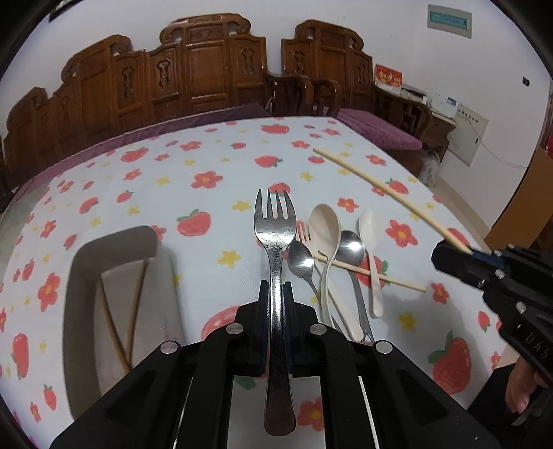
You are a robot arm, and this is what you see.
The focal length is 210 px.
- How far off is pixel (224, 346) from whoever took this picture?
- That's 7 cm.
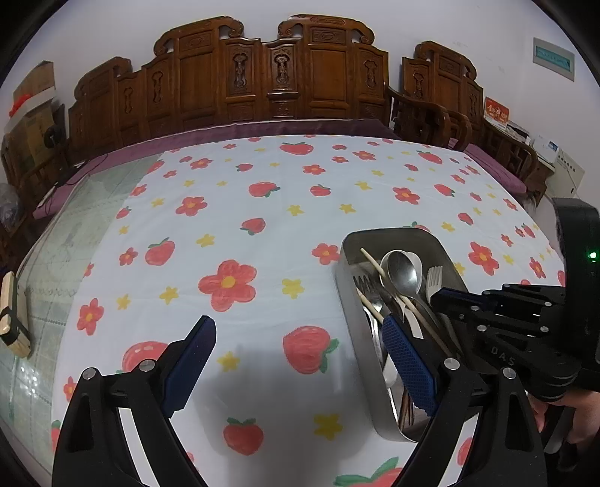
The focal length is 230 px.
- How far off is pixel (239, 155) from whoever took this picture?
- That's 49 cm.
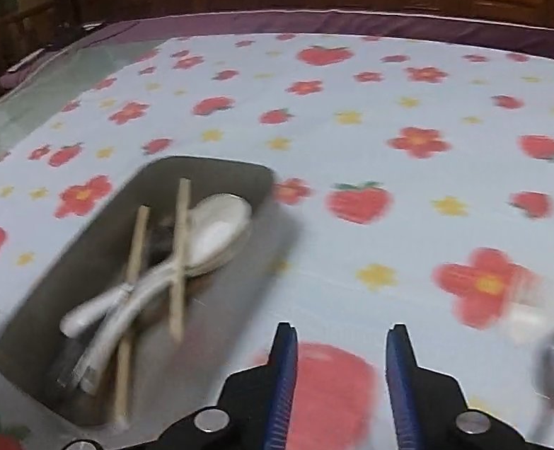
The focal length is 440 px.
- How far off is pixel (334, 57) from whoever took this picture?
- That's 60 cm.
